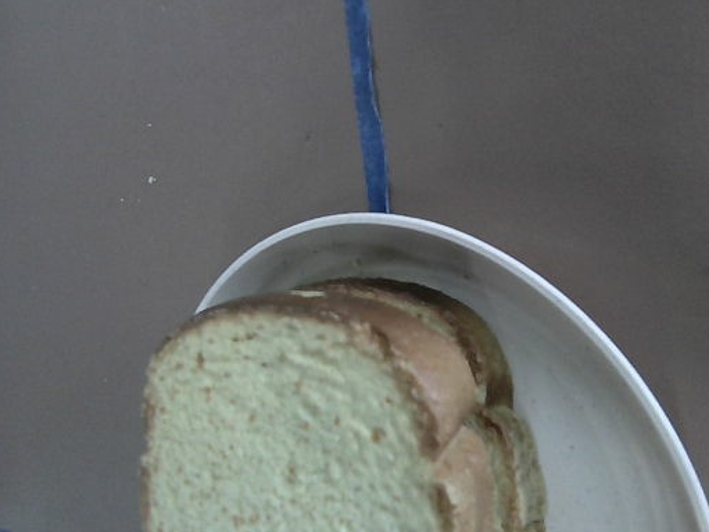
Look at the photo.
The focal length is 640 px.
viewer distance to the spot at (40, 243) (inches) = 14.1
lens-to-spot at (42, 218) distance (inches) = 14.0
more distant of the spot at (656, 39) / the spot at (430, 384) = spot at (656, 39)
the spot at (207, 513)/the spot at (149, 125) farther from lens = spot at (149, 125)
